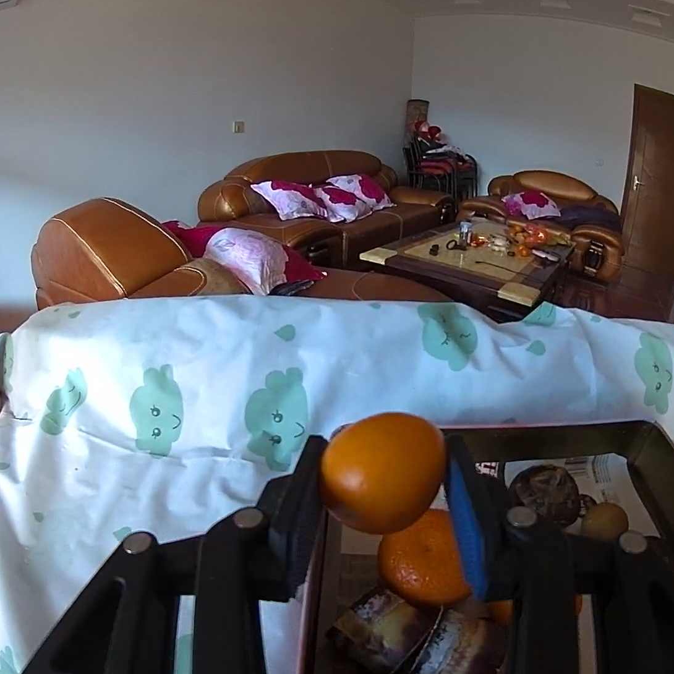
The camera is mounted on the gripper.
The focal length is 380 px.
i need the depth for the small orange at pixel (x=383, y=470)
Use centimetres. 9.6 centimetres, roughly.
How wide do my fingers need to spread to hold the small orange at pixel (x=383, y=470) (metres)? About 0.035 metres across.
